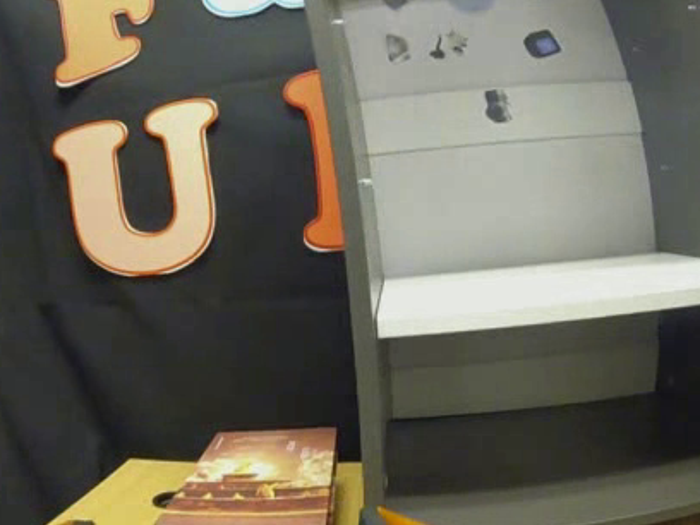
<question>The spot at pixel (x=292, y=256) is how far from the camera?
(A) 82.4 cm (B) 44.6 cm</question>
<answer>A</answer>
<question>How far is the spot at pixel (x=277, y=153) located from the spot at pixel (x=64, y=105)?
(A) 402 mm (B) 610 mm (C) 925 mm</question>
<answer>A</answer>
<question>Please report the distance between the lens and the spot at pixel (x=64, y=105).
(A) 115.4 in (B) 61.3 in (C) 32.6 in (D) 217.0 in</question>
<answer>C</answer>
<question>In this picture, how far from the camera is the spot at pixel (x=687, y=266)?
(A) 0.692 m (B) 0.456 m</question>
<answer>B</answer>
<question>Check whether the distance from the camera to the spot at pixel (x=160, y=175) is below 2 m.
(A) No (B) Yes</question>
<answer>B</answer>
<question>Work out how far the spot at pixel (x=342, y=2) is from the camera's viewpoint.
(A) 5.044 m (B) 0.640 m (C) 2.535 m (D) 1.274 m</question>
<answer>B</answer>
